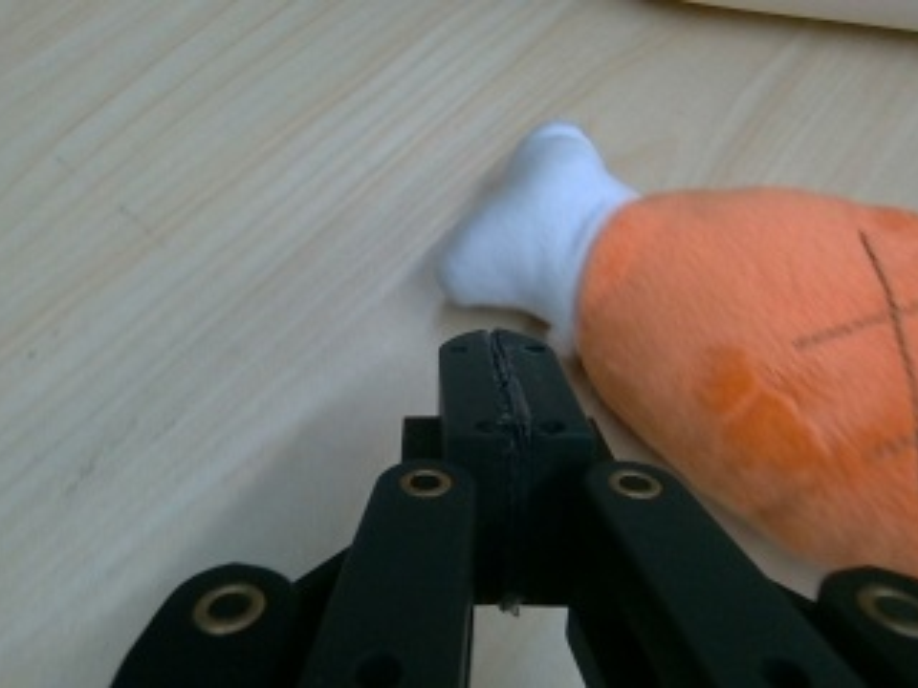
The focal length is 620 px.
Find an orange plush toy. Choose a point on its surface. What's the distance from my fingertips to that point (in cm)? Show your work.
Where the fingertips would meet: pixel (492, 379), depth ≈ 11.2 cm
Orange plush toy: pixel (801, 328), depth ≈ 11.2 cm
Ahead = object depth - fingertip depth = 11.2 - 11.2 = 0.0 cm
Right of the fingertips ≈ 5.6 cm
Down from the fingertips ≈ -0.9 cm
Straight-line distance = √(ahead² + right² + down²) = √(0.0² + 5.6² + (-0.9)²) = 5.7 cm
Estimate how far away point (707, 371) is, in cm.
11.7
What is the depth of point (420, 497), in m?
0.07
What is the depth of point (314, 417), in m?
0.15
